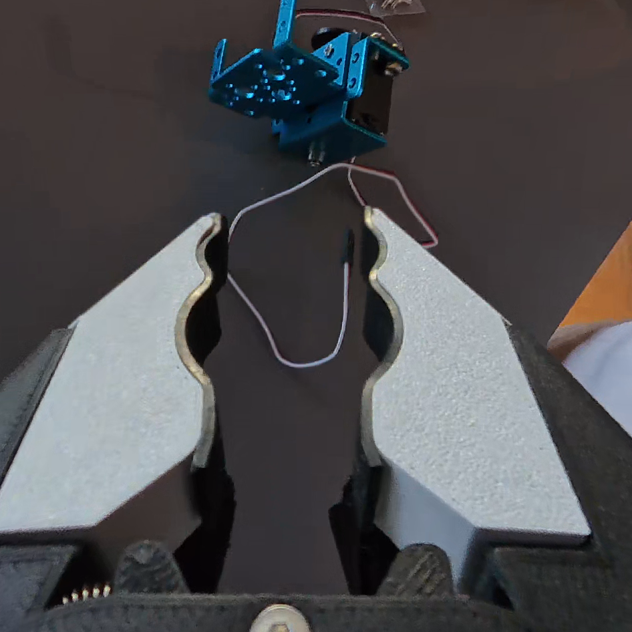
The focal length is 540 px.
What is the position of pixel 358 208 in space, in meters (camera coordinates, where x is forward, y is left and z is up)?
(0.243, -0.018, 0.051)

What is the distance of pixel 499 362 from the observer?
8.8cm

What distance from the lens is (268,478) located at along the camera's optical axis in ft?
0.643

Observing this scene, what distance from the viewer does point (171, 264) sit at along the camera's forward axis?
10.9 centimetres

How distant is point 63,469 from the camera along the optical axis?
71 mm

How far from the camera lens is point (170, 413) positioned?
0.079 metres

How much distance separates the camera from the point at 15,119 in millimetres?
183

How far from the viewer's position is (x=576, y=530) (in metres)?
0.067

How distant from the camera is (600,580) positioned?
2.47 inches

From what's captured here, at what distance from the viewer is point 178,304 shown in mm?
98
